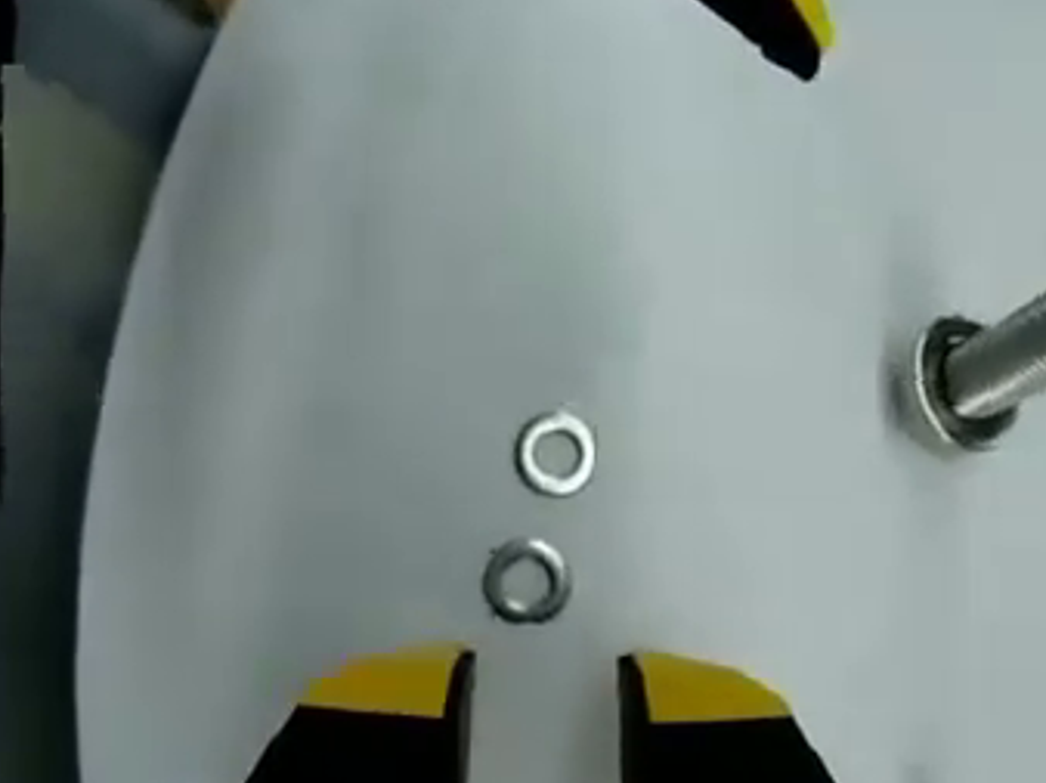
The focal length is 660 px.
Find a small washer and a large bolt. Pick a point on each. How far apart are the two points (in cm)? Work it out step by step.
Small washer: pixel (561, 419), depth ≈ 15.2 cm
Large bolt: pixel (973, 372), depth ≈ 12.5 cm
Difference across the image ≈ 9.5 cm
Depth difference = 15.2 - 12.5 = 2.7 cm
Distance = √(difference across the image² + depth difference²) = √(9.5² + 2.7²) = 9.9 cm
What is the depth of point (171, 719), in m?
0.131
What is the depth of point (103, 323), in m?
0.177
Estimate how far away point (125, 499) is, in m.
0.148
